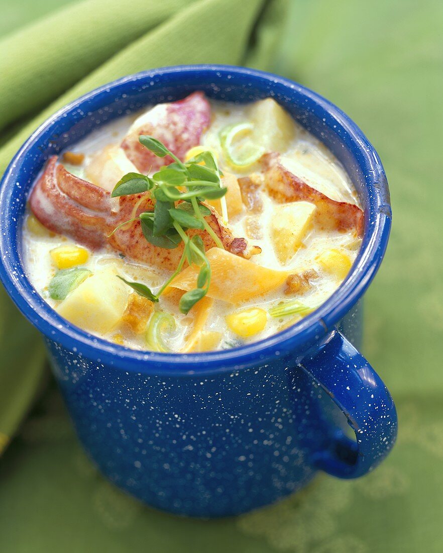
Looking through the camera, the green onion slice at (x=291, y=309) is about 256 millimeters away.
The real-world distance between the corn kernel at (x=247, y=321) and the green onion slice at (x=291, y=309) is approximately 11 millimeters.
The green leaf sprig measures 28 millimeters across.
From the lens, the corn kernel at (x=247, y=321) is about 254 millimeters away.
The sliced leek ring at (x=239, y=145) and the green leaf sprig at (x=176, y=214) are 55 millimeters apart.
